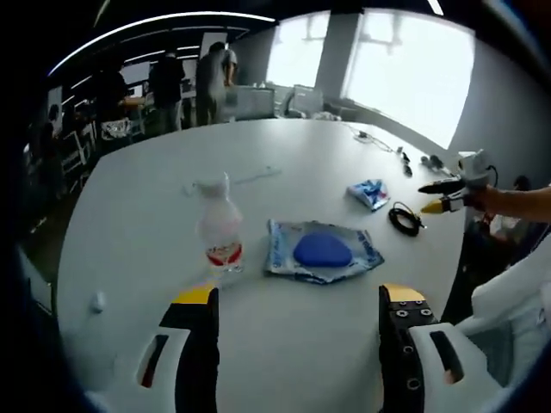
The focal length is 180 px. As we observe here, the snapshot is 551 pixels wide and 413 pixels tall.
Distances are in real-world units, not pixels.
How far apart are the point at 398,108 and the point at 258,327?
2.60 meters

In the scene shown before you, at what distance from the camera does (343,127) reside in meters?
1.21

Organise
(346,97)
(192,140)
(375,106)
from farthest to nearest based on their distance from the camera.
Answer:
(346,97) > (375,106) > (192,140)

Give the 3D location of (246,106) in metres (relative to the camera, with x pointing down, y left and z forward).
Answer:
(-1.184, 0.525, 1.743)

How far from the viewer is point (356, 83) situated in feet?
6.88

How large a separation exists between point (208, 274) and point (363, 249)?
0.956 feet

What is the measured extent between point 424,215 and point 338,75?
2713 mm

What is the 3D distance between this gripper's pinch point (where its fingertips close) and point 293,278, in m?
0.17

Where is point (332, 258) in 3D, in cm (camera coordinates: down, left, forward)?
(8.3, -7.0, 31.8)

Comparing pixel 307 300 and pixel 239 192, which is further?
pixel 239 192

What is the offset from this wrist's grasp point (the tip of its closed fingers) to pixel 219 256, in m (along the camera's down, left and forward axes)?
(0.002, 0.084, 0.075)

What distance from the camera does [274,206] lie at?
0.42 metres

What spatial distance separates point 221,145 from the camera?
634mm

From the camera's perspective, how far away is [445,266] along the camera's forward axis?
0.35 metres

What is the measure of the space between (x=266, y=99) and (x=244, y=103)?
264 mm

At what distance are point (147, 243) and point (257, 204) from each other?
0.860 ft

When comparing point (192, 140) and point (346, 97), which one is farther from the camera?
point (346, 97)

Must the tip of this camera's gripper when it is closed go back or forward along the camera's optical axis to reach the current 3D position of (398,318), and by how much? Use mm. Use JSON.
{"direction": "back", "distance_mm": 56}

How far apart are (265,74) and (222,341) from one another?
16.178ft

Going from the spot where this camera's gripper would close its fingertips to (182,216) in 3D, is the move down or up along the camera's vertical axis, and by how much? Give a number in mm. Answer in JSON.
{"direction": "up", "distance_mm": 42}

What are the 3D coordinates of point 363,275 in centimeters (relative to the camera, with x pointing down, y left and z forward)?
(11.8, -13.1, 31.0)

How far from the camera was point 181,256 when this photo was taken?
273 millimetres

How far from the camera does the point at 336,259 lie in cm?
31.8

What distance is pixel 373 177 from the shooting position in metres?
0.64

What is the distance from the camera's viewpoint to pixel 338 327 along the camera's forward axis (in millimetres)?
232

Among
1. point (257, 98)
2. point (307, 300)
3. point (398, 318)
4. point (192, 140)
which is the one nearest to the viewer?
point (398, 318)

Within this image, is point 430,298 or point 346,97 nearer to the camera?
point 430,298
